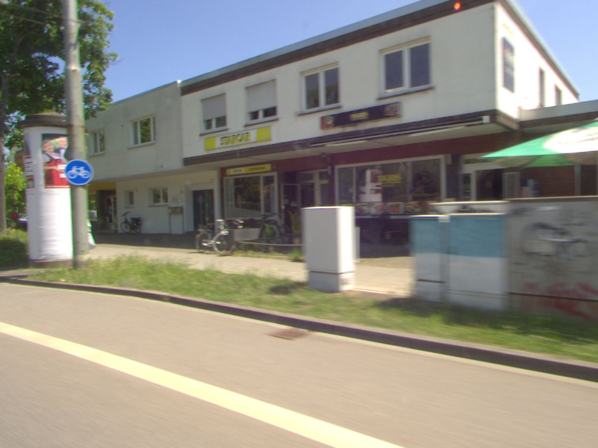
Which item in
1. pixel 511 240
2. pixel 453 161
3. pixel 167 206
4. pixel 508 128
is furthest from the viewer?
pixel 167 206

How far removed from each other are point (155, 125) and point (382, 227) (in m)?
12.8

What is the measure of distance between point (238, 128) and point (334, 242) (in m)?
11.4

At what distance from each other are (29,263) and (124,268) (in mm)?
3905

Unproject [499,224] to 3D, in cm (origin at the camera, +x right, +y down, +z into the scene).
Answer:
(250, 0, 513)

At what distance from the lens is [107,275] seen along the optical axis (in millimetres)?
10254

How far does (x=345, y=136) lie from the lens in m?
13.7

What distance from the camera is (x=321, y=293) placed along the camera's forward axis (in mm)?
6959

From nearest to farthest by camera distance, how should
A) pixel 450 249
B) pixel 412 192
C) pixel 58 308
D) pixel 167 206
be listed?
1. pixel 450 249
2. pixel 58 308
3. pixel 412 192
4. pixel 167 206

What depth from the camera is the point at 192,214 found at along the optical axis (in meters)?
23.6

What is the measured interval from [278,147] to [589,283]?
12.6 metres

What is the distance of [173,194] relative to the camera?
947 inches

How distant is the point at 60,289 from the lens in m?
9.83

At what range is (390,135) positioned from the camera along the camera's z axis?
1268 cm

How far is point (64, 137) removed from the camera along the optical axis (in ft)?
41.6

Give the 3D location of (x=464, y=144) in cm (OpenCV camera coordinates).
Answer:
(529, -243, 1324)

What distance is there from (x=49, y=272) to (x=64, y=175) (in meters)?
3.01

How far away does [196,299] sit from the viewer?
7697mm

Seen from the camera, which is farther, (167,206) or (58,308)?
(167,206)

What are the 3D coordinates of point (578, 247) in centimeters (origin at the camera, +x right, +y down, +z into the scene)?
(314, 26, 452)

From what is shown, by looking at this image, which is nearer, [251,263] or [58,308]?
[58,308]

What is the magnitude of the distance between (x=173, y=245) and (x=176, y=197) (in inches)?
292

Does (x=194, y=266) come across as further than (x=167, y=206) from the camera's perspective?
No
